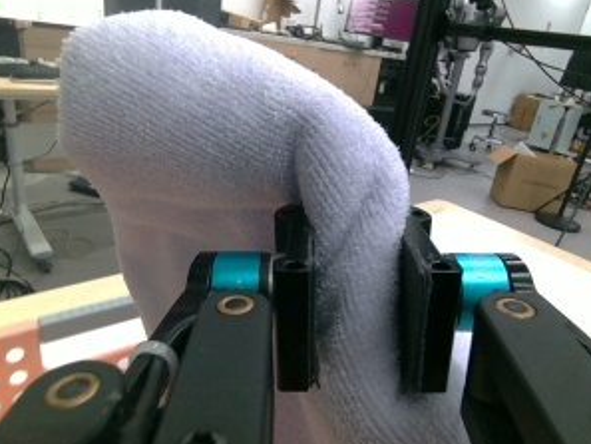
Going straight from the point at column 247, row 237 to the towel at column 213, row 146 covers 1 inch.
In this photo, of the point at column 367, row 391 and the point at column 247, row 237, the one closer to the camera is the point at column 367, row 391.
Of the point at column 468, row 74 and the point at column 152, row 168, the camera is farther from the point at column 468, row 74.
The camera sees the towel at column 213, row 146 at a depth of 3 inches.
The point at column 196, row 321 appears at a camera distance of 3 inches.
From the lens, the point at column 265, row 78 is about 4 inches away.
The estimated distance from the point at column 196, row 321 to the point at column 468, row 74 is 173 inches.
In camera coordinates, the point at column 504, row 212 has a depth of 110 inches.
